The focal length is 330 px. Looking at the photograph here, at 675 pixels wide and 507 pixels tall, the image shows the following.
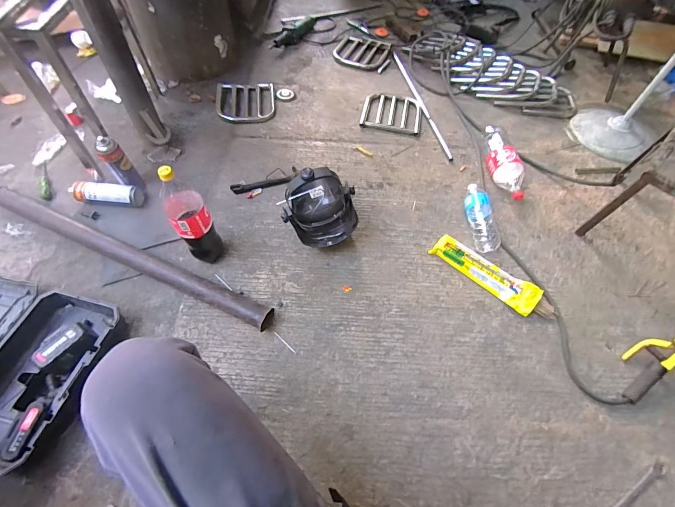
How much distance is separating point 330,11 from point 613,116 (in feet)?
5.04

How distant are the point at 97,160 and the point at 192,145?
12.07 inches

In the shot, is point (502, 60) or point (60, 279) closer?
point (60, 279)

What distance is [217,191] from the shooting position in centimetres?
114.2

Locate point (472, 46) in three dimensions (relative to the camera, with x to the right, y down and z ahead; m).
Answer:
(0.647, -0.988, 1.602)

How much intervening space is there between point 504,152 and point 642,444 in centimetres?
96.9

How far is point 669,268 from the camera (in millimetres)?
1068

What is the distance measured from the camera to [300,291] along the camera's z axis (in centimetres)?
95.9

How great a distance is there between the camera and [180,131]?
1307mm

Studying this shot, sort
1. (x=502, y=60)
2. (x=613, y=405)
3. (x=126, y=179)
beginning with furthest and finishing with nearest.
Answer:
(x=502, y=60)
(x=126, y=179)
(x=613, y=405)

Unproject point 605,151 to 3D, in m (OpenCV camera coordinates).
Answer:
(1.132, -0.429, 1.413)

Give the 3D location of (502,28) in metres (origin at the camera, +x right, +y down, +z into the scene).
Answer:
(0.842, -1.140, 1.703)

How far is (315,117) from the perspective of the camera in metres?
1.40

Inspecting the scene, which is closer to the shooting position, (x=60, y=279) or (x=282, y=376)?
(x=282, y=376)

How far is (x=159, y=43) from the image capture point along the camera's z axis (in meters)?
1.34

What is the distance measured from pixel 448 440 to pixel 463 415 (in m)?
0.07

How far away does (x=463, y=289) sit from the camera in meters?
1.00

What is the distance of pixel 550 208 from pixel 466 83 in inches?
28.69

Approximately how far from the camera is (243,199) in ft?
3.73

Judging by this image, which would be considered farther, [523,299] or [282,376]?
[523,299]

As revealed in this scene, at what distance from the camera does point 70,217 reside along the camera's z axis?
1.05m

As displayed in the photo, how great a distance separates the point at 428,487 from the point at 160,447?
600 mm

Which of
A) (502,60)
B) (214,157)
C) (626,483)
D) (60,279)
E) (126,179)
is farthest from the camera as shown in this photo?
(502,60)
